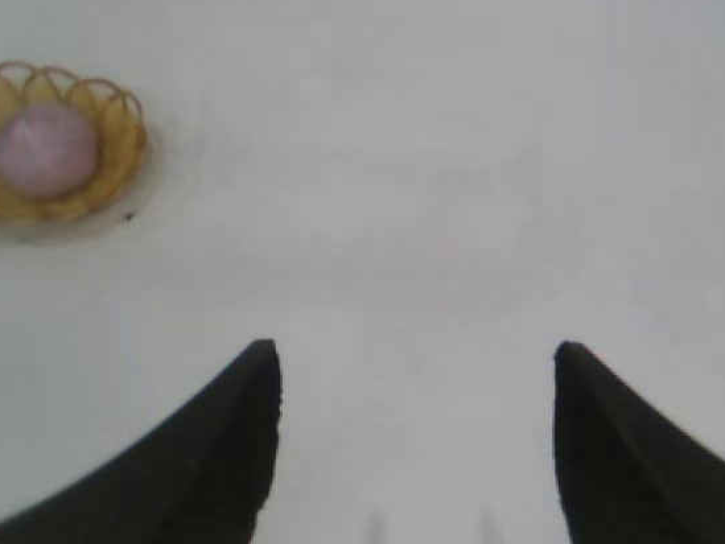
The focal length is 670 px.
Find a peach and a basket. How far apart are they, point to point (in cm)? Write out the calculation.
Peach: pixel (45, 151), depth ≈ 43.6 cm
Basket: pixel (120, 155), depth ≈ 46.6 cm
Difference across the image ≈ 3.4 cm
Depth difference = 46.6 − 43.6 = 3.0 cm
Straight-line distance = √(difference across the image² + depth difference²) = √(3.4² + 3.0²) = 4.5 cm
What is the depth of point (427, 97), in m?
0.521
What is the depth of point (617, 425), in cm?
9.2
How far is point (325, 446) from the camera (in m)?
0.386
